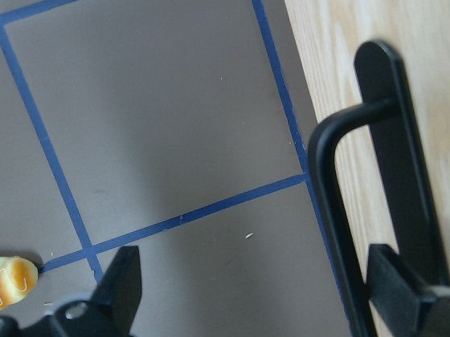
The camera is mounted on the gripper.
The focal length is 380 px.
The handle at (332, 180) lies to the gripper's right.
